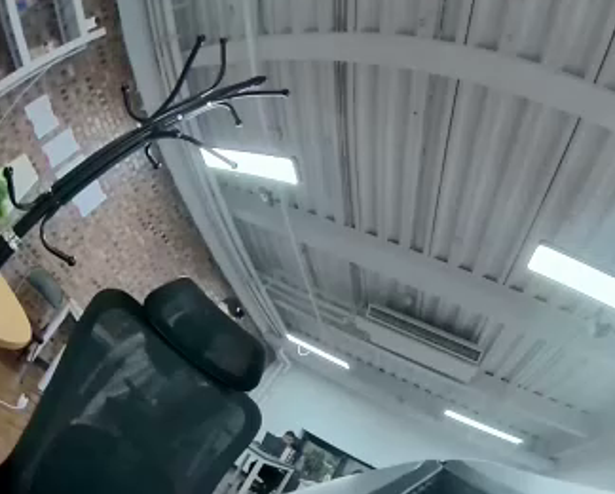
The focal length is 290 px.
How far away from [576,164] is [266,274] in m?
3.84

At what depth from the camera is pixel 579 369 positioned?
5.877 feet

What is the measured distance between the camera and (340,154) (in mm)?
2444

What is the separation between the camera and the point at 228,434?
67.6cm

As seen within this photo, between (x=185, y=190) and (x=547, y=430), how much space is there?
5.39 meters

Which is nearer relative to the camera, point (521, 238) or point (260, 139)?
point (521, 238)

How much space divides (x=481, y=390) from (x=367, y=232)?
2339 millimetres

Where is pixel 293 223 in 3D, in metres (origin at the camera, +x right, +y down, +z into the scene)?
(-0.150, -0.246, 3.188)

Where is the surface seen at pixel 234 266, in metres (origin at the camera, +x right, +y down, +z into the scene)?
(-0.987, 0.250, 4.135)

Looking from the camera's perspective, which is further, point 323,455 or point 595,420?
point 323,455

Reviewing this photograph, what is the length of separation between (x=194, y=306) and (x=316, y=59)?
2.01 metres

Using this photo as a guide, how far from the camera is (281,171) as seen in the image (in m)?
2.11

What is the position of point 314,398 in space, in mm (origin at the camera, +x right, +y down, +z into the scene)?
(-28, 2345, 4273)

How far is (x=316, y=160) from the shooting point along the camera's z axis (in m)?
2.67

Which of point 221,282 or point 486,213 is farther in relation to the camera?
point 221,282

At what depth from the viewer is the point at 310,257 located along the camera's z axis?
11.643 ft

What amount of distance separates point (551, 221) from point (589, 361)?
5.497 feet

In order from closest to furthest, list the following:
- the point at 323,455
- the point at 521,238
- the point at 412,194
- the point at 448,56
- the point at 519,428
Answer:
the point at 448,56
the point at 521,238
the point at 412,194
the point at 519,428
the point at 323,455

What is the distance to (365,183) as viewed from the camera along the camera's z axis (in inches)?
96.56

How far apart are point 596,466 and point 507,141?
11.810 feet

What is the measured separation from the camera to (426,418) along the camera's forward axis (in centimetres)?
343.2

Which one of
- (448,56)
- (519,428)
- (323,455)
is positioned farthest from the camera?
(323,455)

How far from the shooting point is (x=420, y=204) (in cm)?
218.6
